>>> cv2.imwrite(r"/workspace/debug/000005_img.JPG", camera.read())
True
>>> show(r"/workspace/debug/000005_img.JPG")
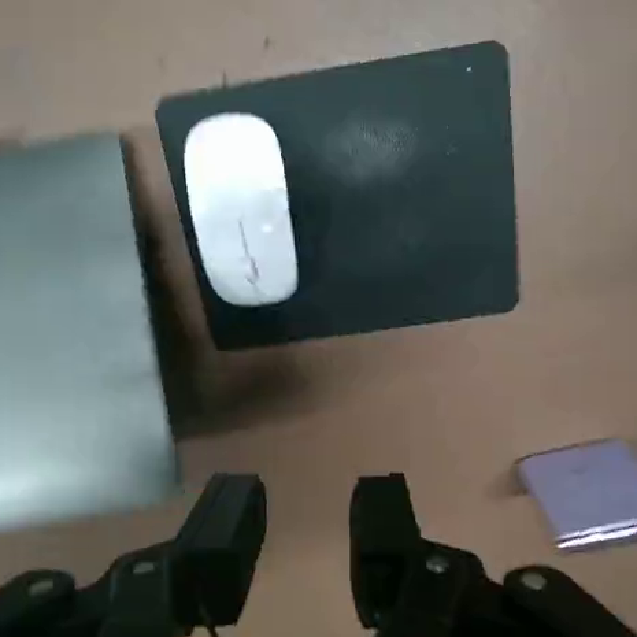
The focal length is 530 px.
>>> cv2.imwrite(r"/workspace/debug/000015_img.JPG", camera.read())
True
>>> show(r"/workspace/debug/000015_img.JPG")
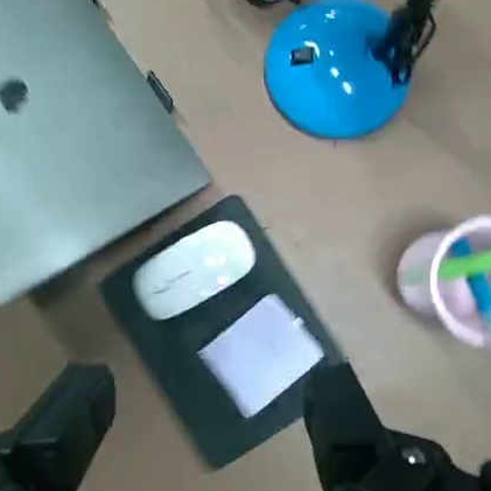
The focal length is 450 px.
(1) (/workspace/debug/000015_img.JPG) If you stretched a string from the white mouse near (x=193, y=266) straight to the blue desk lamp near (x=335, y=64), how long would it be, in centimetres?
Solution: about 22.7 centimeters
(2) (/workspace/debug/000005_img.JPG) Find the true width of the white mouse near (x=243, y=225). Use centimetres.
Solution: about 5.6 centimeters
